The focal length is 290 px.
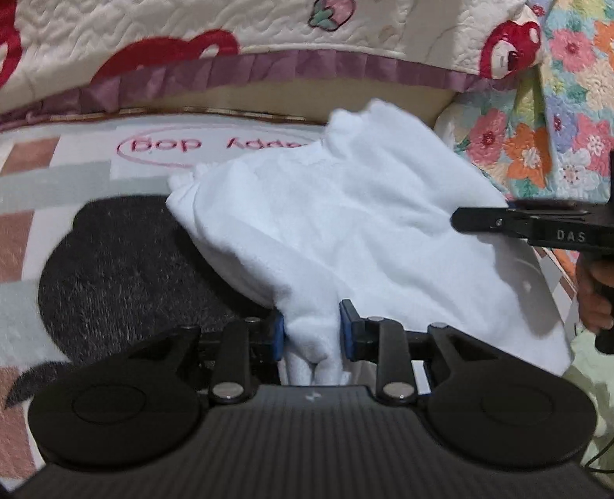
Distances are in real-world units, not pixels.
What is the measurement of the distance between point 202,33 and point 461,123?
0.575m

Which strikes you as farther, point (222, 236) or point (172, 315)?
point (172, 315)

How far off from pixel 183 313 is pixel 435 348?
0.143 metres

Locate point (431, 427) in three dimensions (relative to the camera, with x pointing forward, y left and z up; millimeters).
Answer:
(49, -26, -38)

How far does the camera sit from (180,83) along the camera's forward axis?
0.997ft

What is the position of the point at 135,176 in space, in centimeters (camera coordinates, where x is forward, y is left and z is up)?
(22.7, 15.7, 6.6)

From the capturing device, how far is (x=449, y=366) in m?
0.069

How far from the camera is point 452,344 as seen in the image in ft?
0.282

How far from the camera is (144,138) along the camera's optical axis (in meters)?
0.269

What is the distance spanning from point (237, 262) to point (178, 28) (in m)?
0.311

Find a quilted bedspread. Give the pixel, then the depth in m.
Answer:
[230,20], 0.268 m

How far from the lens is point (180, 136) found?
295 millimetres

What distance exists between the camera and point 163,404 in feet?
0.176

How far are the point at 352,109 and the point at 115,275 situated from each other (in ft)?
1.455

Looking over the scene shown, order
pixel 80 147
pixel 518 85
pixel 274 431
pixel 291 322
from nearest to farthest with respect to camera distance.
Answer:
1. pixel 274 431
2. pixel 291 322
3. pixel 80 147
4. pixel 518 85

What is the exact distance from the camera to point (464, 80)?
450mm

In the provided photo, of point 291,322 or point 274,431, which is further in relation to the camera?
point 291,322

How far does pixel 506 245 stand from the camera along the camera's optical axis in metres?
0.178

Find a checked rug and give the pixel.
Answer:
(55, 172)
